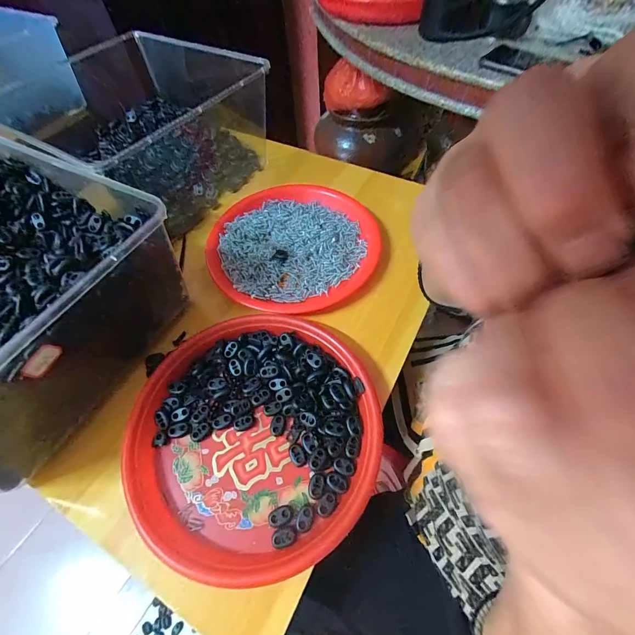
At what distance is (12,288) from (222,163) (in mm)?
374

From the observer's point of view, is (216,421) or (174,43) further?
(174,43)

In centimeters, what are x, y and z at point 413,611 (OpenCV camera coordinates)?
(10.2, 31.4, 34.0)

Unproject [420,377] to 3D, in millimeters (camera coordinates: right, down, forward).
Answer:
(136, 79, 419)

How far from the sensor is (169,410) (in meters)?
0.329

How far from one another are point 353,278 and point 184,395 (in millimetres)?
241

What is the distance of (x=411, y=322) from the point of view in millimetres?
388

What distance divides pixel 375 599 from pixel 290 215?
48.8 centimetres

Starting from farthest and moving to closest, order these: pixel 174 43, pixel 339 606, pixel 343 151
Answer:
1. pixel 343 151
2. pixel 174 43
3. pixel 339 606

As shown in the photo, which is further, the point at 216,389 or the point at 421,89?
the point at 421,89

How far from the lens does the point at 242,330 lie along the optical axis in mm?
365

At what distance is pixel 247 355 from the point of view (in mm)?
351

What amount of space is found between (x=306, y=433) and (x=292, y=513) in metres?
0.069

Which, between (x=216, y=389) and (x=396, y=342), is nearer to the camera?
(x=216, y=389)

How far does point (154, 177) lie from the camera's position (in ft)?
1.645

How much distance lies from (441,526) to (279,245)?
36.5 cm

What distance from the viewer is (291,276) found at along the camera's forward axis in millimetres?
420

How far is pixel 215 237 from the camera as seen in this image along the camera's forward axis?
0.437 metres

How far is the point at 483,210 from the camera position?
78 millimetres

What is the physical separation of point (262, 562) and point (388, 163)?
128.2cm

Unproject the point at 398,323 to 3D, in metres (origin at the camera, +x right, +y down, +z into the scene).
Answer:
(0.098, 0.008, 0.386)

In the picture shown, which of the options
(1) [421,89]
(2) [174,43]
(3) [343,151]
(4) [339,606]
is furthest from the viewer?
(3) [343,151]

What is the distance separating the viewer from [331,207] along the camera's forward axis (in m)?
0.485
